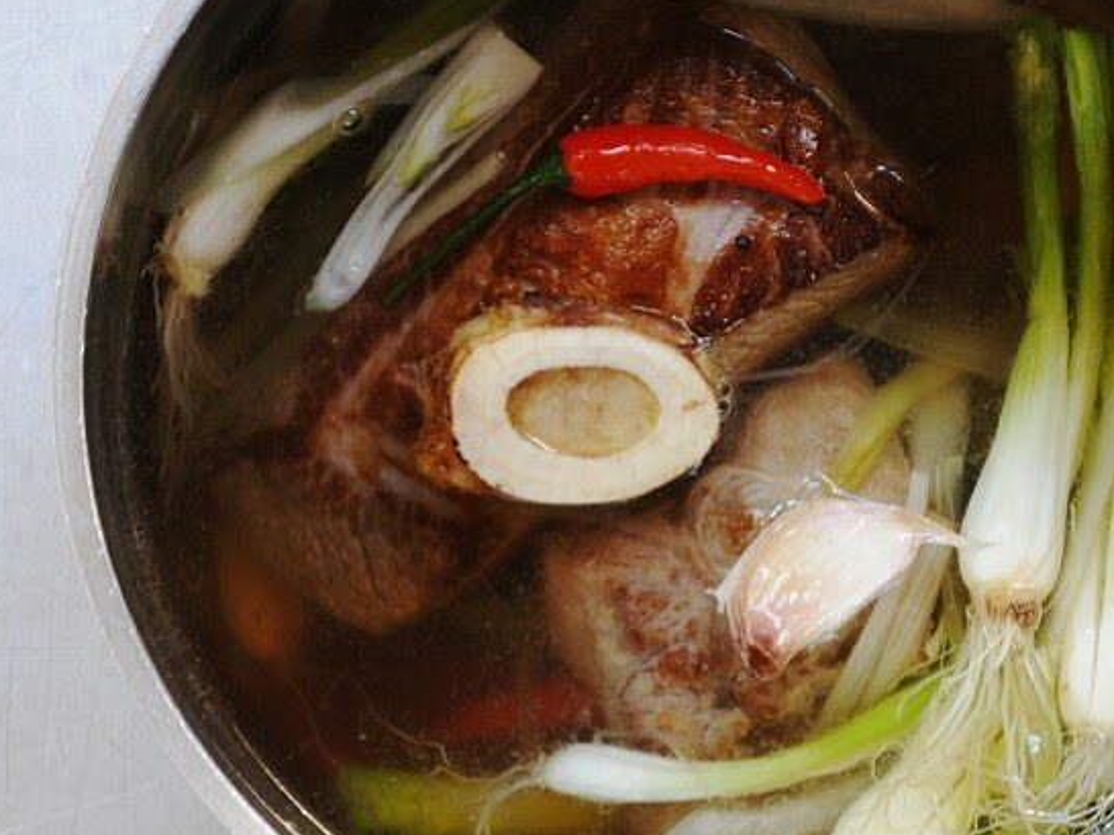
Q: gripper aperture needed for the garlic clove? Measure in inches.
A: I'd put it at 0.9 inches.
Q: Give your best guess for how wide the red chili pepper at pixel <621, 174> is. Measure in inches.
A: I'd say 0.4 inches.
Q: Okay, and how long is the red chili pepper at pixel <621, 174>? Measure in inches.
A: around 3.0 inches
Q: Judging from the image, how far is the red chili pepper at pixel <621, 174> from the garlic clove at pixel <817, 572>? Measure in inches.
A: Best guess: 3.1 inches.
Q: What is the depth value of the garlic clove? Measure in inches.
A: Depth: 21.4 inches.
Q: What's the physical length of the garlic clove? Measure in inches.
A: Estimated 1.5 inches.
